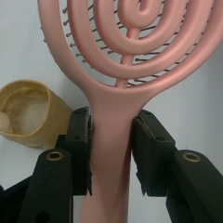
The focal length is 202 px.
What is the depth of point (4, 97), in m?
0.24
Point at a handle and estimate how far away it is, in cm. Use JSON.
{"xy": [111, 153], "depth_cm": 8.8}
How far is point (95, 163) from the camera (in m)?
0.09
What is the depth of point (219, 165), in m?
0.21
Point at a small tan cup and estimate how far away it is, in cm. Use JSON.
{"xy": [28, 113], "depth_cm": 26.8}
